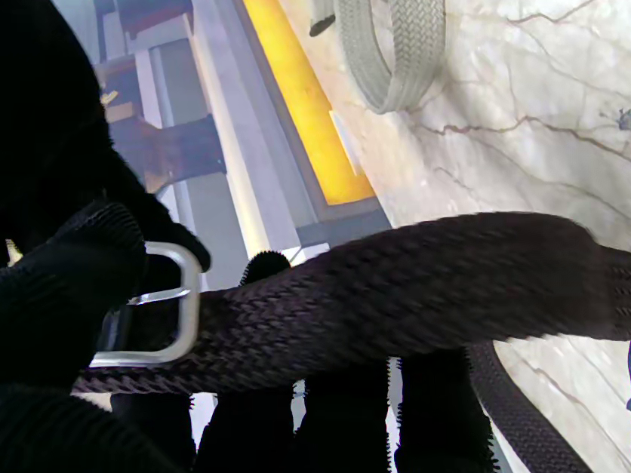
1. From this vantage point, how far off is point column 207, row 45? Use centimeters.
68.9
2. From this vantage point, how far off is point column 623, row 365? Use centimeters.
23.5
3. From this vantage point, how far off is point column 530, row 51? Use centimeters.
22.3
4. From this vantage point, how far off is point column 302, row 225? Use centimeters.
52.8
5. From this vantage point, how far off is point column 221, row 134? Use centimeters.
59.3
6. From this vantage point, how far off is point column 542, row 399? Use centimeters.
32.5
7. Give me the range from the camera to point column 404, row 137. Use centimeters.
40.9
